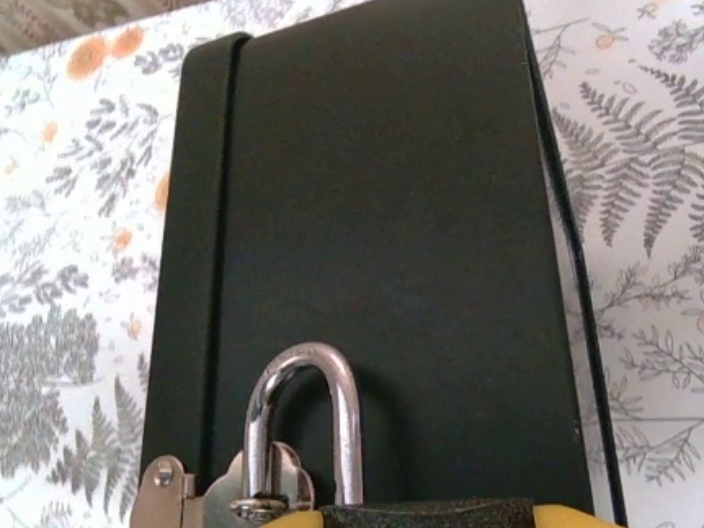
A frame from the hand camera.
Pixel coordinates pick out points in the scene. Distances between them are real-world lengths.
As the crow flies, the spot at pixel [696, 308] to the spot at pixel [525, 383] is 192 mm.
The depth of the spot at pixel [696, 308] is 255 mm.
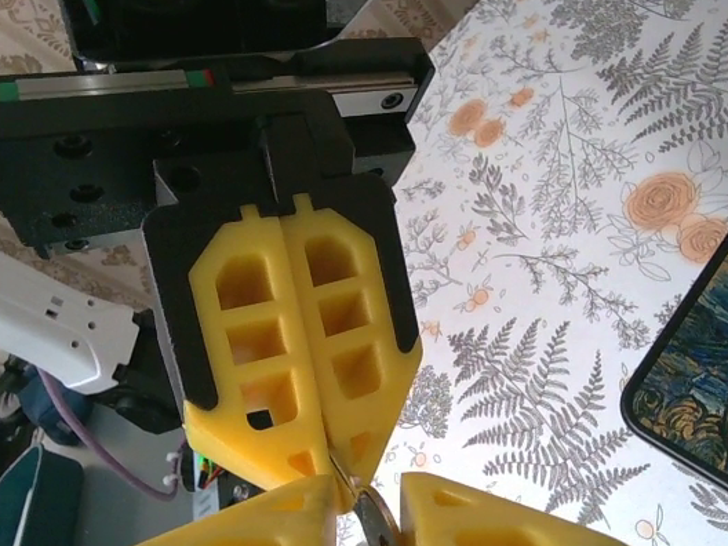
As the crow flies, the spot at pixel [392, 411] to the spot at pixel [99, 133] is 80 mm.
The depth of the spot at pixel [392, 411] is 114 mm.
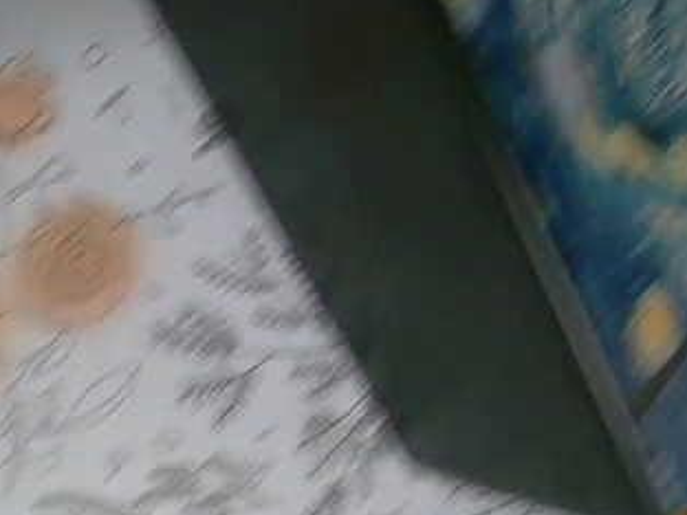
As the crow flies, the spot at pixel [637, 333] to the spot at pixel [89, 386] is 118 mm.
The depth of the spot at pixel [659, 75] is 182 mm.
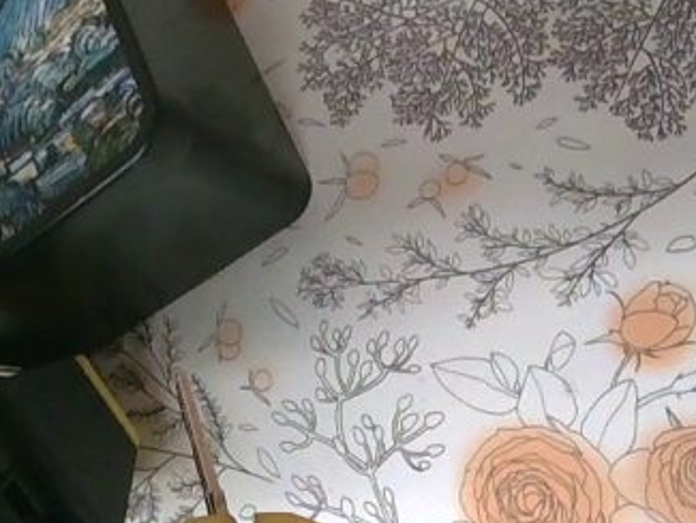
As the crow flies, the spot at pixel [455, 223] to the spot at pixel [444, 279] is 17 mm.
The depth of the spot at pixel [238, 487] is 268 mm.
